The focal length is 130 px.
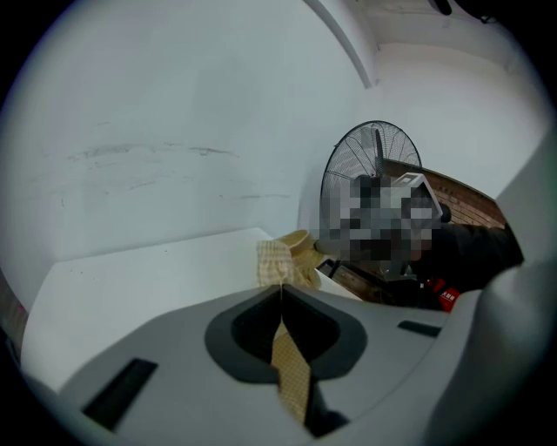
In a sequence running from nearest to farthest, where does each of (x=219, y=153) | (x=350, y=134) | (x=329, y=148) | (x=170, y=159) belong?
(x=170, y=159) → (x=219, y=153) → (x=350, y=134) → (x=329, y=148)

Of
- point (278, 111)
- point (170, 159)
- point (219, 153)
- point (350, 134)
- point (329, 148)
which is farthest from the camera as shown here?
point (329, 148)

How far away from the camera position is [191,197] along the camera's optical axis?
366mm

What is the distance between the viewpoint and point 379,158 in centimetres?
61.4

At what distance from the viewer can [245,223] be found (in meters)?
0.554

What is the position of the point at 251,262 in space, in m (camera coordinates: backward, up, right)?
(-0.379, -0.121, -0.085)

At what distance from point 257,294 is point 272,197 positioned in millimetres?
553

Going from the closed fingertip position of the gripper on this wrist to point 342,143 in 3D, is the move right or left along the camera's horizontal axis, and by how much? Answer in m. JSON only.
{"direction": "right", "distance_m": 0.302}

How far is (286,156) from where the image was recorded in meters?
0.578

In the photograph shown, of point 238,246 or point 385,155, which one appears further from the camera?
point 385,155

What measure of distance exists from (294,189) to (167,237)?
2.011 ft

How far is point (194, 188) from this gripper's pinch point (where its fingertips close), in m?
0.409

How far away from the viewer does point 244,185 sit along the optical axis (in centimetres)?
48.7

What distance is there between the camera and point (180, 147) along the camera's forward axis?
29.1 centimetres

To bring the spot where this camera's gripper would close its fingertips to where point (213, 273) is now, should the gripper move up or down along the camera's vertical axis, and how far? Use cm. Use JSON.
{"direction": "down", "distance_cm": 8.1}

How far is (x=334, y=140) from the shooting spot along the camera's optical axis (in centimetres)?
81.6

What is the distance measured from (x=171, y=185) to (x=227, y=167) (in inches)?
7.51

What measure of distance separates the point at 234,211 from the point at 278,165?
0.942 ft

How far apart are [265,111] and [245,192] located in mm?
328

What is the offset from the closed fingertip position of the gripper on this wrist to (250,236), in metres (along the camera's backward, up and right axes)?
(-0.400, -0.002, -0.124)

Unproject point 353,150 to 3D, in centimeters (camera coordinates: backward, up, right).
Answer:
(-58.0, 37.9, 38.8)

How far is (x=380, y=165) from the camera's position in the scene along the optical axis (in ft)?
2.087

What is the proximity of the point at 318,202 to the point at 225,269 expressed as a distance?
0.811 metres

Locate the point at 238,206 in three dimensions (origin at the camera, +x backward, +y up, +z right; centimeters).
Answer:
(-50.2, 6.6, -16.0)

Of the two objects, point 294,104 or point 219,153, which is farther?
point 294,104

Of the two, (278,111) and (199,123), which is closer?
(199,123)

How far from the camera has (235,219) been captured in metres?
0.512
